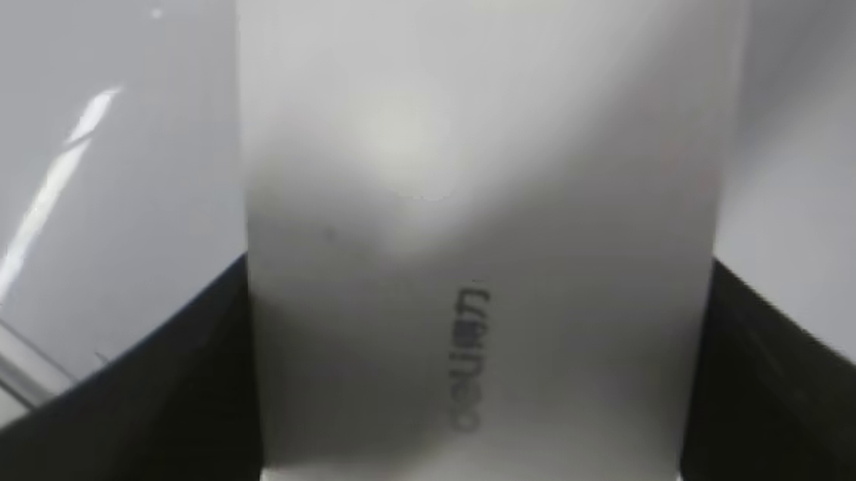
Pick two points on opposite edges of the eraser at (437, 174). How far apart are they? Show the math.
Real span ≈ 6.0 cm
Edges: (244, 174), (720, 174)
Apparent span = 720 - 244 = 476 px
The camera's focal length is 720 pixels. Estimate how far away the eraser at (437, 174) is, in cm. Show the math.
Distance = focal length * real span / apparent span = 720 * 6.0 / 476 = 9.1 cm
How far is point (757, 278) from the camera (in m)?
0.221
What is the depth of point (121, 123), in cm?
26.4
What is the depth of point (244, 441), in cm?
9.5
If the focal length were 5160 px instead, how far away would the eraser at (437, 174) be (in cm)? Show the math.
Distance = focal length * real span / apparent span = 5160 * 6.0 / 476 = 65.0 cm
